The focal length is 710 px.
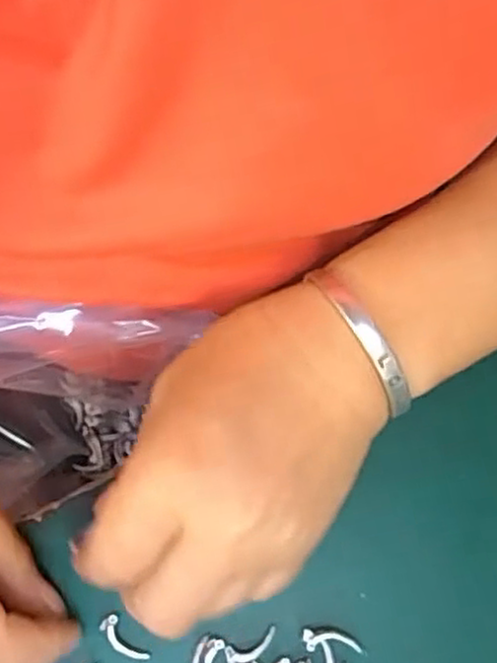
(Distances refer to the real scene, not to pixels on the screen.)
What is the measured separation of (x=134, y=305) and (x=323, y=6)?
145mm

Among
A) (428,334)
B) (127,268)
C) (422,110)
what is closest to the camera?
(422,110)

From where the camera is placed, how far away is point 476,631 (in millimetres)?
251

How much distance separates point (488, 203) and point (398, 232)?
28 millimetres

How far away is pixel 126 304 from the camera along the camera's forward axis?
0.277 m

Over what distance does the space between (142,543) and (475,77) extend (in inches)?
6.21

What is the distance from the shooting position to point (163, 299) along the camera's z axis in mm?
276

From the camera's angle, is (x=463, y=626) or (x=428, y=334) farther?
(x=463, y=626)

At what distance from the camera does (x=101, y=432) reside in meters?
0.375

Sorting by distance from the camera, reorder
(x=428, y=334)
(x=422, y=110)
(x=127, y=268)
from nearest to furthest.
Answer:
(x=422, y=110) < (x=428, y=334) < (x=127, y=268)

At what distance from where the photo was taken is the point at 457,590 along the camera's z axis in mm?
256

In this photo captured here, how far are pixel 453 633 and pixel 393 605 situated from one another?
2.2 cm

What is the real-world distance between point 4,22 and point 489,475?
0.727ft

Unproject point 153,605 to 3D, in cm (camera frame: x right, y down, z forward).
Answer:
(-2.9, 8.3, 21.2)

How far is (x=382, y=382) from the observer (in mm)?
224

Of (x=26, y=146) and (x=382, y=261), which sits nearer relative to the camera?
(x=26, y=146)

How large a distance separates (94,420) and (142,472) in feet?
0.561

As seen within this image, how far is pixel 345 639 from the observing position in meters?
0.249

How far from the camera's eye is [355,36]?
0.553 feet

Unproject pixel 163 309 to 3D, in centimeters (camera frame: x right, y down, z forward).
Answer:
(-3.4, -0.9, 28.2)

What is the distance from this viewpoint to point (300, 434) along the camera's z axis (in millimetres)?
211

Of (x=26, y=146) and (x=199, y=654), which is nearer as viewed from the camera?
(x=26, y=146)

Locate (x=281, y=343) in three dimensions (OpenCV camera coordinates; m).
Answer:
(0.010, 0.004, 0.219)
